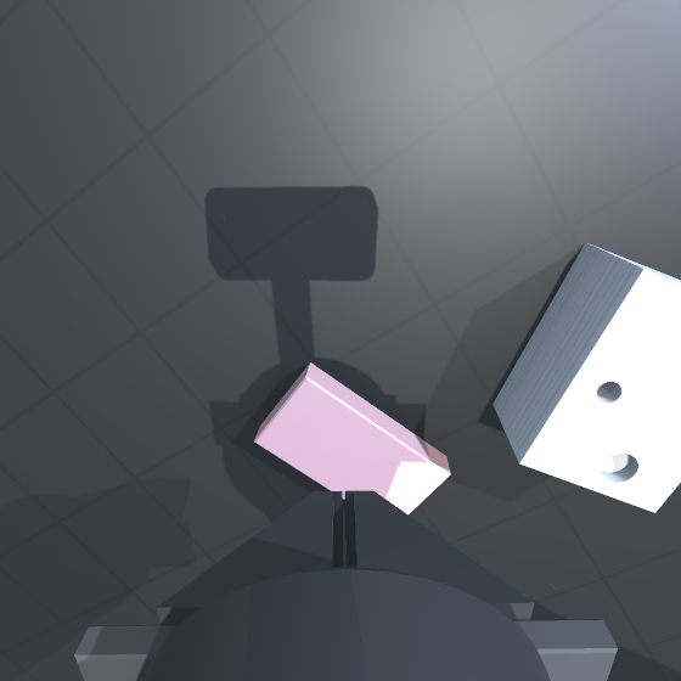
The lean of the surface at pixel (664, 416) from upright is 90 deg.
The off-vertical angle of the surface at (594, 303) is 0 deg.
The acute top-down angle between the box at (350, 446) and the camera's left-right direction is 36 deg.
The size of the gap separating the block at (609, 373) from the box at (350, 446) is 3 cm.
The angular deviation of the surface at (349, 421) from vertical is 90 deg.
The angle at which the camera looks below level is 68 deg.
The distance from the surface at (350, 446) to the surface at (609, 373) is 10 cm.
